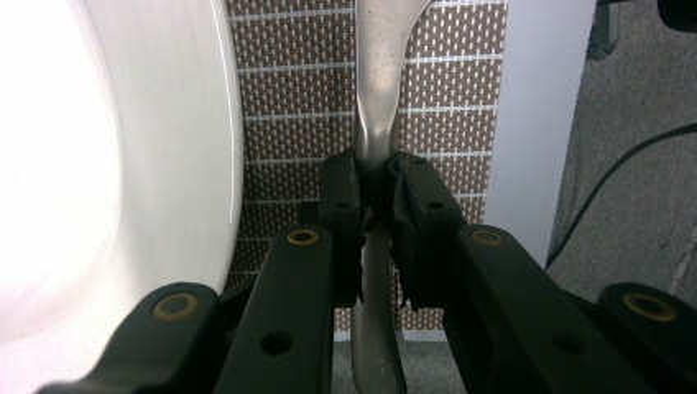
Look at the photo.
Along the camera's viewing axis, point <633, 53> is 26.7 inches out.
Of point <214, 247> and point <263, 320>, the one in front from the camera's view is point <263, 320>.
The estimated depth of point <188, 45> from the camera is 2.5 inches.
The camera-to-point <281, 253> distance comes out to 2.7 inches.
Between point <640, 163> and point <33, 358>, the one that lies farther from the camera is point <640, 163>.
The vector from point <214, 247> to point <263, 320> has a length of 1.2 inches.
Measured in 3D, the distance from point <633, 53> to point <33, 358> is 36.3 inches.
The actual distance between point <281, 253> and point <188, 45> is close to 1.7 inches.
